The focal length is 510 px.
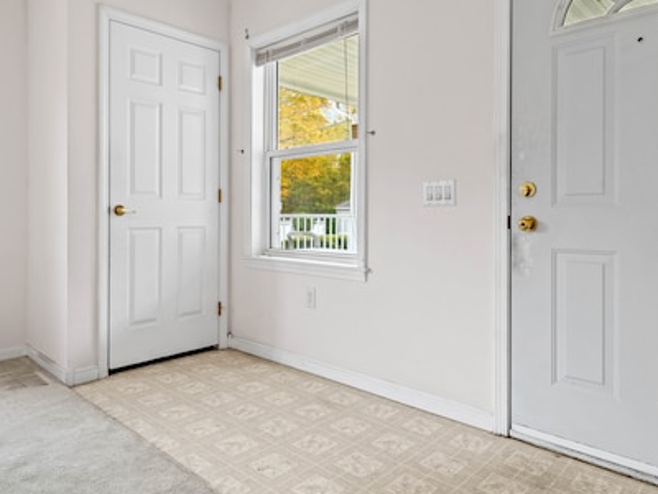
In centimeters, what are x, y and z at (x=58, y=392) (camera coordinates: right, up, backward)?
(-149, -80, -282)

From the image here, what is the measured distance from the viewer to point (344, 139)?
3093mm

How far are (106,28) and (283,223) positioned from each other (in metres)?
1.67

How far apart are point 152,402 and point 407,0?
248cm

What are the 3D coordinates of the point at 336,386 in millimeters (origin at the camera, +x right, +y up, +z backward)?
(39, -785, -2965)

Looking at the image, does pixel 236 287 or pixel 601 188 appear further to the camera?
pixel 236 287

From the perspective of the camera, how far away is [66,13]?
284cm

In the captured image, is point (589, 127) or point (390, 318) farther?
point (390, 318)

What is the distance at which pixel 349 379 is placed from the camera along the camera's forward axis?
2.96 m

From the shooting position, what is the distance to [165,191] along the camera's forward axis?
3324 millimetres

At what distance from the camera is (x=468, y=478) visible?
198 cm

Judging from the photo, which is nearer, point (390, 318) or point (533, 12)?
point (533, 12)

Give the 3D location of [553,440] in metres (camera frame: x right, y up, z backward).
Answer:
(0.93, -0.80, -2.20)

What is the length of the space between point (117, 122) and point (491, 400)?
260cm

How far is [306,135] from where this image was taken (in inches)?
132

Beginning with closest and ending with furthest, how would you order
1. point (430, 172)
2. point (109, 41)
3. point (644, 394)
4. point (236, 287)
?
point (644, 394) → point (430, 172) → point (109, 41) → point (236, 287)

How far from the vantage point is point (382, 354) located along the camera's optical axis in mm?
2808

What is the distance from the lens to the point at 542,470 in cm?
205

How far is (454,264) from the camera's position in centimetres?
246

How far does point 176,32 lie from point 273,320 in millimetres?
2039

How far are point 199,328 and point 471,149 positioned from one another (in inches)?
88.3

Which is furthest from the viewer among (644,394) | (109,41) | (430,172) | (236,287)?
(236,287)

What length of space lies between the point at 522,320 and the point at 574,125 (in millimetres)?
842
